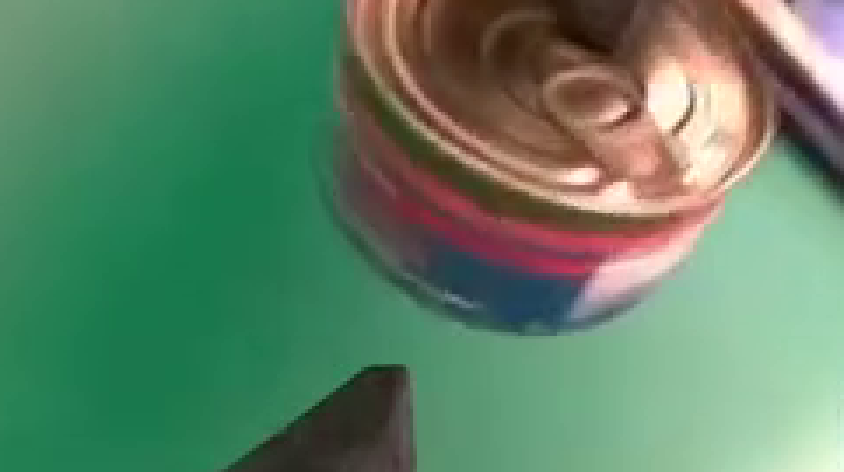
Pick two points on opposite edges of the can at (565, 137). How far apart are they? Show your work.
Real span: about 7.2 cm
Edge pixels: (341, 57), (726, 195)
Span in pixels = sqrt((726 - 341)^2 + (195 - 57)^2) = 409 px
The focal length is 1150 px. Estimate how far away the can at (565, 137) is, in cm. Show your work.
Depth = focal length * real span / span in pixels = 1150 * 7.2 / 409 = 20.2 cm
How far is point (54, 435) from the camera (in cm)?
26.8
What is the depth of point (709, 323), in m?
0.529
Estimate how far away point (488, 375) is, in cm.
39.6
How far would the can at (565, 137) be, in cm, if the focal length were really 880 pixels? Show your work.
Depth = focal length * real span / span in pixels = 880 * 7.2 / 409 = 15.5 cm
